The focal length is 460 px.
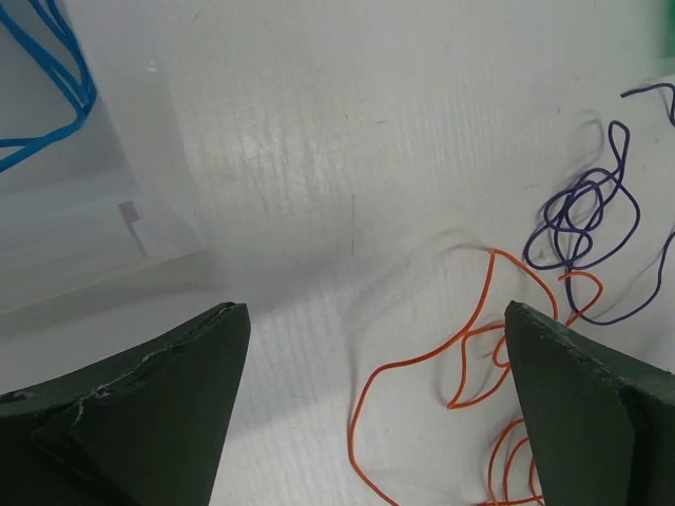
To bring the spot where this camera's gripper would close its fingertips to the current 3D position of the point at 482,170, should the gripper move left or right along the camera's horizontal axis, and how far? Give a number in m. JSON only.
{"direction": "right", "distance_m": 0.051}

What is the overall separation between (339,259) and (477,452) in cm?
13.7

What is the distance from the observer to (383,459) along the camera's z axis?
0.21m

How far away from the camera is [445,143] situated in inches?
7.28

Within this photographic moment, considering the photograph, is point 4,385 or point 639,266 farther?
point 639,266

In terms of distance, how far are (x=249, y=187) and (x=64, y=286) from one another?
0.206 feet

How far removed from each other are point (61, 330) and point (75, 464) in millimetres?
89

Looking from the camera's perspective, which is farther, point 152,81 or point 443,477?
point 443,477

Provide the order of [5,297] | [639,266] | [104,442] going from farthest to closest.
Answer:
[639,266], [5,297], [104,442]

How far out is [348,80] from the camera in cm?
16.3

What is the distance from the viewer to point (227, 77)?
0.487ft

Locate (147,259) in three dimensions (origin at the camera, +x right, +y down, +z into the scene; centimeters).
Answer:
(-6.0, 0.2, 15.1)

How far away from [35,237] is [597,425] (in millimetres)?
151

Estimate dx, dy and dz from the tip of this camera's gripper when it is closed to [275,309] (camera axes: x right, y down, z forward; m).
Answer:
(-0.035, 0.001, 0.023)

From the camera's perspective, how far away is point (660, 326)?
27.8 cm

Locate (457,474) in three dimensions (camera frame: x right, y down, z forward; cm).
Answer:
(6.2, 11.5, 23.1)

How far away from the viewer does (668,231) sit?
25.9 centimetres

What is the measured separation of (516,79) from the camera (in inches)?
7.54

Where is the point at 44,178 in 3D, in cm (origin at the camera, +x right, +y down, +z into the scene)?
(-8.2, -2.1, 13.6)

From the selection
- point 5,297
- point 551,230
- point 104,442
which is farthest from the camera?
point 551,230

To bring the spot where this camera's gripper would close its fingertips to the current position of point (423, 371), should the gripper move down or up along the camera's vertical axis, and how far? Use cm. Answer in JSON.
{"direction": "down", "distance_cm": 3.4}

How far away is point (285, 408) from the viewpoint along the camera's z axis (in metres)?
0.18

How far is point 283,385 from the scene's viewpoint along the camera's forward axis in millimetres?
180

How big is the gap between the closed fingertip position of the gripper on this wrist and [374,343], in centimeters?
4.7

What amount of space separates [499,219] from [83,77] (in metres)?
0.16

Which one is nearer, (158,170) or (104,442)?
(104,442)

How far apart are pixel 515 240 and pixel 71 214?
0.18 metres
